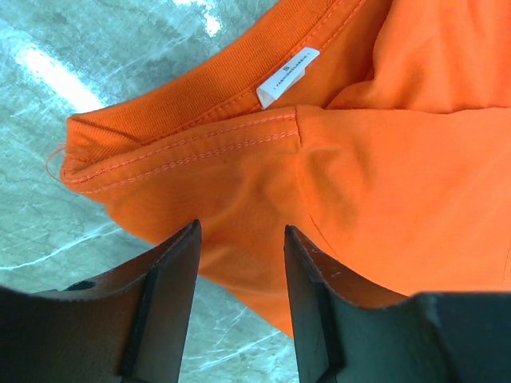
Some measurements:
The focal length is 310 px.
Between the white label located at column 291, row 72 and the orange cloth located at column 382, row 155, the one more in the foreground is the white label.
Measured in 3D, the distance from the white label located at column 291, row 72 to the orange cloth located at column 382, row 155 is 0.068 m.
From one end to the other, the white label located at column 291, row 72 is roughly 0.034 m.
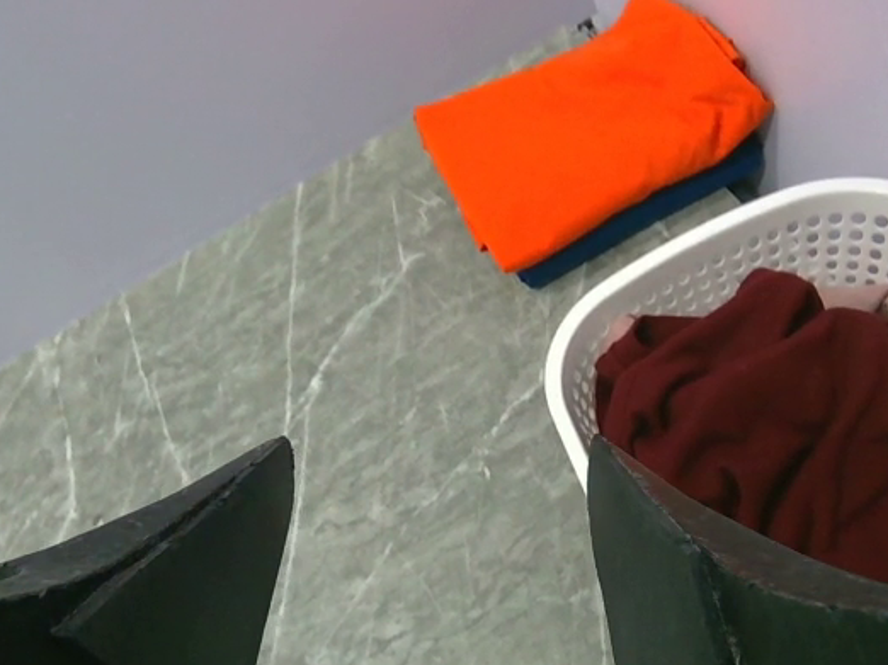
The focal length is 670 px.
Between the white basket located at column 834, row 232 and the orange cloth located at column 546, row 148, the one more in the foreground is the white basket.
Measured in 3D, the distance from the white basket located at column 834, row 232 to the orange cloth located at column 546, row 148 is 0.223 m.
